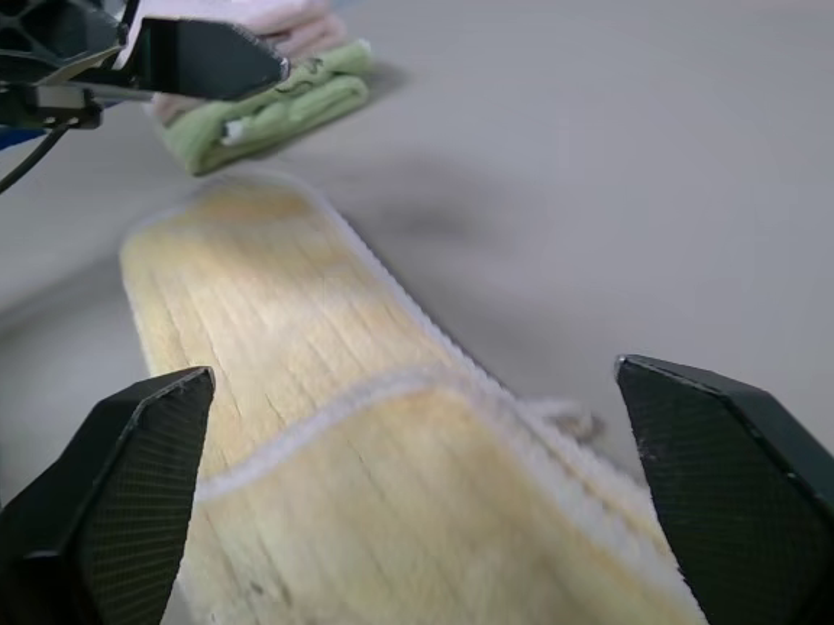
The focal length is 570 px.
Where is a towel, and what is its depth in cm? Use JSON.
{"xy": [343, 463], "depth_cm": 19.6}
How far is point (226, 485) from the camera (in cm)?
20.4
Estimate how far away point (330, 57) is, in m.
0.442
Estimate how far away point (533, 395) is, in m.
0.208
